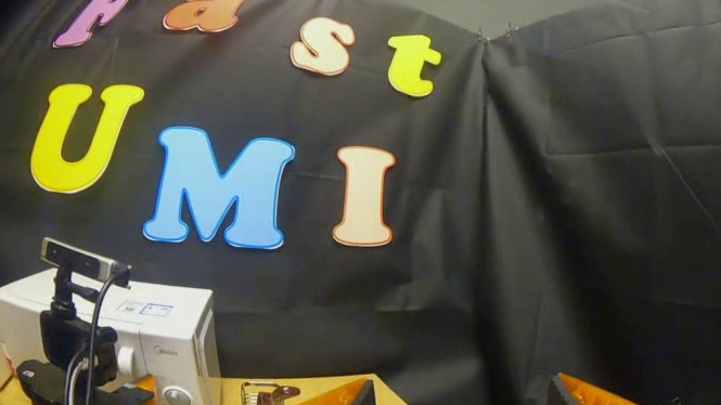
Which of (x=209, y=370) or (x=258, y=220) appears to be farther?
(x=258, y=220)

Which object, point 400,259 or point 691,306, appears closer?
point 691,306

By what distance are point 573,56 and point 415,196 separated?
68.3cm

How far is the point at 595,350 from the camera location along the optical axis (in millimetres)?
639

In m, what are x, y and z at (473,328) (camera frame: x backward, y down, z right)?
(-0.921, 0.427, 0.321)

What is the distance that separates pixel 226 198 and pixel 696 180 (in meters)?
1.068

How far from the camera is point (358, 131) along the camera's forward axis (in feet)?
3.212

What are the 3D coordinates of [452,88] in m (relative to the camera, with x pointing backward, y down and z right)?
(-1.116, -0.457, 0.294)

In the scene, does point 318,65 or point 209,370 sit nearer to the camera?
point 209,370

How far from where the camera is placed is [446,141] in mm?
1062

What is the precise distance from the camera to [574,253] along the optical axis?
0.728m

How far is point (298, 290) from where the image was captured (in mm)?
843

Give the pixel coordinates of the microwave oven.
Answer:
[147,349]

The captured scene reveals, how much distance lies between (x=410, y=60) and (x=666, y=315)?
3.680ft

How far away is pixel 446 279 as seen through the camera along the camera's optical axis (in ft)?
3.146

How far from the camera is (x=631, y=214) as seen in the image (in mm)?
593

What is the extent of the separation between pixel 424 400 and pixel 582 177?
2.721 feet

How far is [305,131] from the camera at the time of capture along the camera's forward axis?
919mm
